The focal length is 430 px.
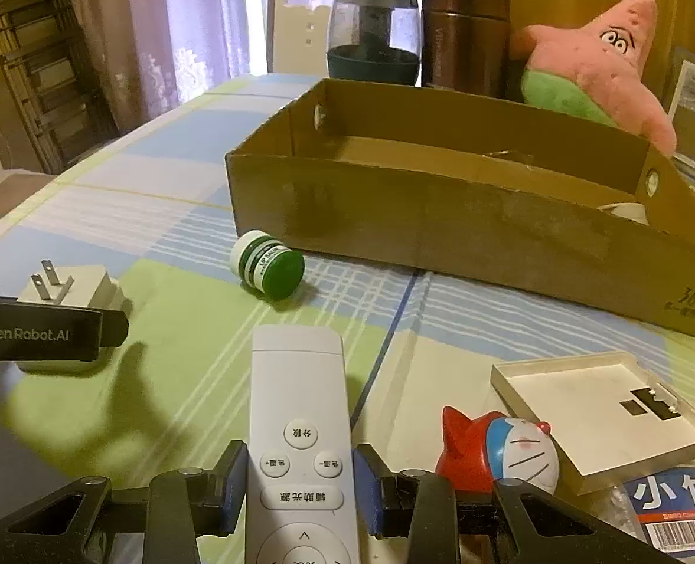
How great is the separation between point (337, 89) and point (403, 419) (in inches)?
13.20

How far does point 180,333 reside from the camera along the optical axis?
0.22m

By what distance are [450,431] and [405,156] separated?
312mm

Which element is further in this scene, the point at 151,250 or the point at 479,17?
the point at 479,17

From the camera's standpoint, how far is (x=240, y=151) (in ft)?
0.86

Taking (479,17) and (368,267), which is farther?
(479,17)

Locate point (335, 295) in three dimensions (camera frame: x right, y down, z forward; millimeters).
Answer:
(-7, 8, 251)

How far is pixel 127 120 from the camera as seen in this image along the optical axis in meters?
1.86

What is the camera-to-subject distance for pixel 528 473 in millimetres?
119

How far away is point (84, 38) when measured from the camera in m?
1.63

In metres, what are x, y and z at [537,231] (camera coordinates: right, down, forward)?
(0.104, -0.030, 0.227)

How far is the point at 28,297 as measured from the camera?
0.20m

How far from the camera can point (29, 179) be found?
1.08 m

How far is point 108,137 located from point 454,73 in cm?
202.1

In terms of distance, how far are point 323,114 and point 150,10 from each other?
1.60m

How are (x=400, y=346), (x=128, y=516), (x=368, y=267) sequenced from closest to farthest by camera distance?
(x=128, y=516) < (x=400, y=346) < (x=368, y=267)

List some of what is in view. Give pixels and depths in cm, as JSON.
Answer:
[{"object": "small green-and-white lip-balm jar", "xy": [267, 263], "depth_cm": 23.1}, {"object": "open brown cardboard box", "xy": [479, 228], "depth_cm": 23.7}, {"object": "shallow white tray", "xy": [603, 411], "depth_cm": 16.9}]

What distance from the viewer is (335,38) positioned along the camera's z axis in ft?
1.72
